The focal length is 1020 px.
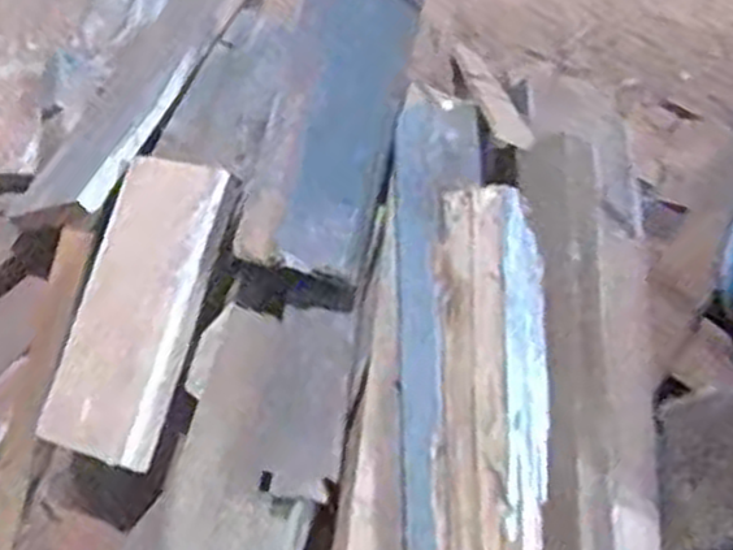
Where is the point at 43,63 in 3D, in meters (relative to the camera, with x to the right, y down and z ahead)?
(-0.373, -0.245, 1.155)

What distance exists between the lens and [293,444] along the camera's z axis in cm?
89.7

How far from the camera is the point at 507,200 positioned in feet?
2.952

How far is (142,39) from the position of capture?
1163 mm

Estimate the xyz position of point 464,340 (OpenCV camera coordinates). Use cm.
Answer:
(8.6, 5.7, 90.6)

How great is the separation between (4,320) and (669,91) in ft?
2.591

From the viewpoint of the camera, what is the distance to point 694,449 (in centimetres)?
103.3

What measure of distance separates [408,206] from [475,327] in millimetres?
146

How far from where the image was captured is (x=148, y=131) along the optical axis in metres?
1.038

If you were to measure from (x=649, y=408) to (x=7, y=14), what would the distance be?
861 millimetres

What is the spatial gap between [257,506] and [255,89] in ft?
1.355

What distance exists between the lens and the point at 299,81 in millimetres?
992

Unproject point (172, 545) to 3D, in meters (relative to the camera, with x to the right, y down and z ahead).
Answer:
(-0.177, 0.246, 0.919)

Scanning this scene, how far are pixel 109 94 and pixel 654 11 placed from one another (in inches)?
26.16

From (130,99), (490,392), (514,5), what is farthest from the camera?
(514,5)

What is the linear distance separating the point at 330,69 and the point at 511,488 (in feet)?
1.395

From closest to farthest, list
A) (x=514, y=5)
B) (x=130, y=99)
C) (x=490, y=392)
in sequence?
(x=490, y=392) < (x=130, y=99) < (x=514, y=5)

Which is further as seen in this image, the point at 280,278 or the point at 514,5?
the point at 514,5

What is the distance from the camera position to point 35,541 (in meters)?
1.024

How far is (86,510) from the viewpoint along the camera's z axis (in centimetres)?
101.5

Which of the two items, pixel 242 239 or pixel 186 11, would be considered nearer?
pixel 242 239

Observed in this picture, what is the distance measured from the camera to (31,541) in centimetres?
102.3
